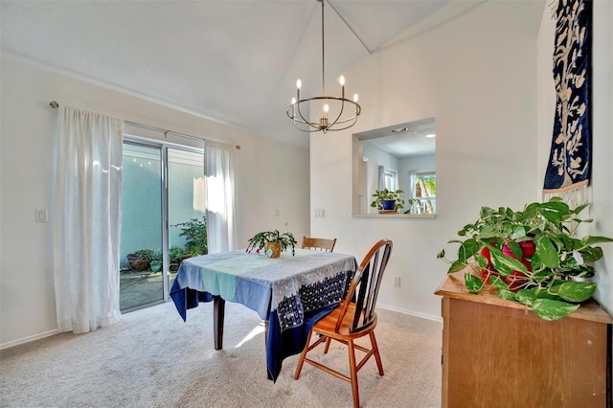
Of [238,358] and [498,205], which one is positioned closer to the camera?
[238,358]

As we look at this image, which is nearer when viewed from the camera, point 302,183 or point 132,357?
point 132,357

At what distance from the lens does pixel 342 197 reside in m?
3.38

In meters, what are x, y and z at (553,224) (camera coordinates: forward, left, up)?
(0.82, -0.76, -0.06)

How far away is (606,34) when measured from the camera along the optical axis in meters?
0.81

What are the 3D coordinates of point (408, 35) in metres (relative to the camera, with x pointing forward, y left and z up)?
(2.87, -1.10, 1.81)

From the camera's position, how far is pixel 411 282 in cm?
291

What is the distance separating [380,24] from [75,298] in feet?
13.0

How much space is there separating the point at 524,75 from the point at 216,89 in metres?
3.10

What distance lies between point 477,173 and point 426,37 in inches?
59.7

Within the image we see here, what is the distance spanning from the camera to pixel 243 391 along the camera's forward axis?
1661 mm

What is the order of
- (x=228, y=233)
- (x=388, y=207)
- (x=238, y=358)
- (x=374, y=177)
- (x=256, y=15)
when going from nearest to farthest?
(x=238, y=358), (x=256, y=15), (x=388, y=207), (x=228, y=233), (x=374, y=177)

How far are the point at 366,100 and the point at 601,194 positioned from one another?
8.78 feet

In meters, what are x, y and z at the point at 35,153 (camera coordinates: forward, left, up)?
(2.32, 2.36, 0.44)

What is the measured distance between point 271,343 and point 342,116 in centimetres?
279

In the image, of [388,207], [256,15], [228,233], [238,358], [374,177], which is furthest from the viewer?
[374,177]

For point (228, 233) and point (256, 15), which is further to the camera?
point (228, 233)

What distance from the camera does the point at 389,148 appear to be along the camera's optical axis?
5203mm

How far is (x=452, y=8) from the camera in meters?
2.59

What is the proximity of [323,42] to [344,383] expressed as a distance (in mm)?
2988

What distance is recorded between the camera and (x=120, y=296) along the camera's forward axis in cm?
302

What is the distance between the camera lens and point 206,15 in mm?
2305

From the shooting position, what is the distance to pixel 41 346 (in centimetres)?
220
